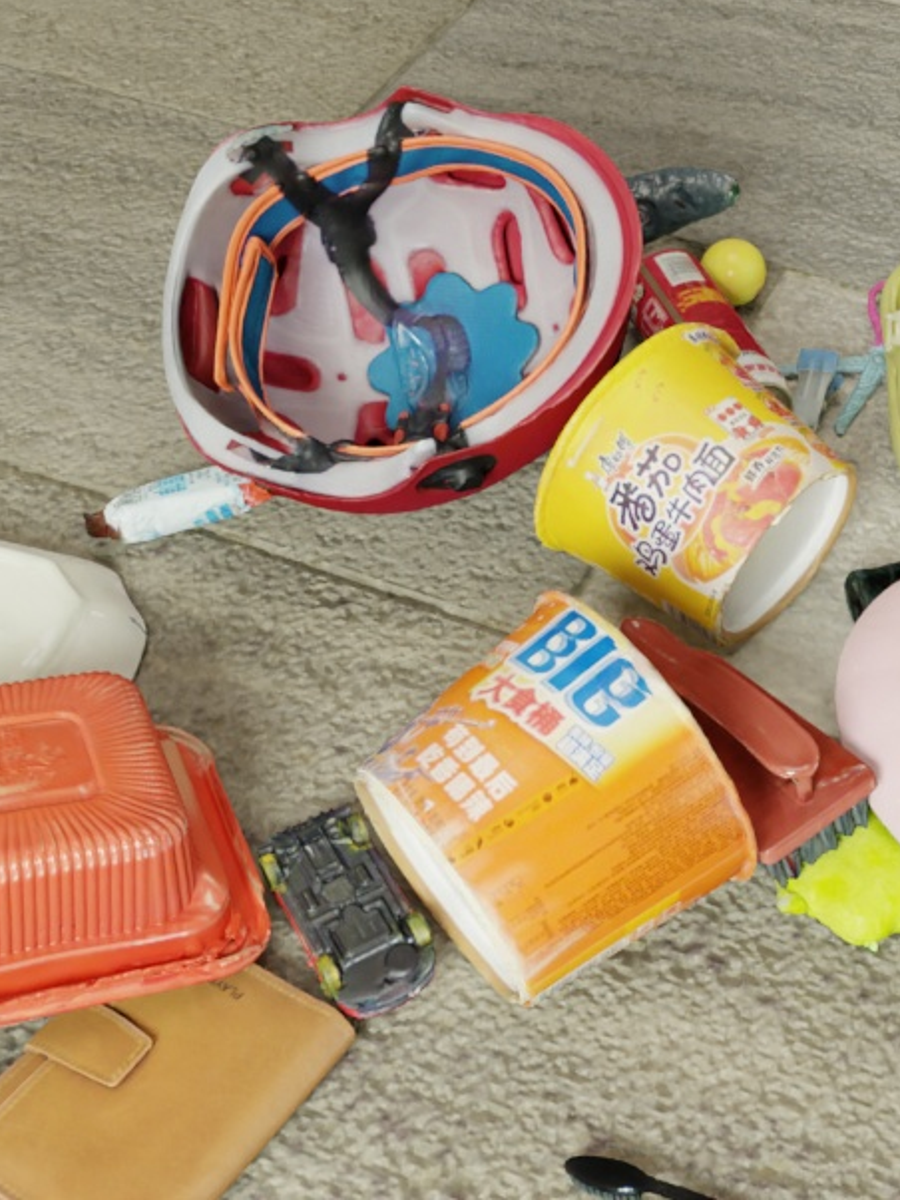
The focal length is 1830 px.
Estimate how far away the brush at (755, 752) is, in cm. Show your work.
Edges: (637, 618), (791, 873)
Actual span across the view ≈ 13.3 cm
Span in the image = √((791 − 637)² + (873 − 618)²) = 298 px
Distance from the camera = focal length × actual span / span in the image = 1830 × 13.3 / 298 = 81.7 cm
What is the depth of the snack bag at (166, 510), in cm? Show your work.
Edges: (87, 528), (259, 485)
Actual span across the view ≈ 9.4 cm
Span in the image = √((259 − 87)² + (528 − 485)²) = 177 px
Distance from the camera = focal length × actual span / span in the image = 1830 × 9.4 / 177 = 97.2 cm
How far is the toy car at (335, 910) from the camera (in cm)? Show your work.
Edges: (304, 819), (402, 1005)
Actual span across the view ≈ 9.0 cm
Span in the image = √((402 − 304)² + (1005 − 819)²) = 210 px
Distance from the camera = focal length × actual span / span in the image = 1830 × 9.0 / 210 = 78.4 cm
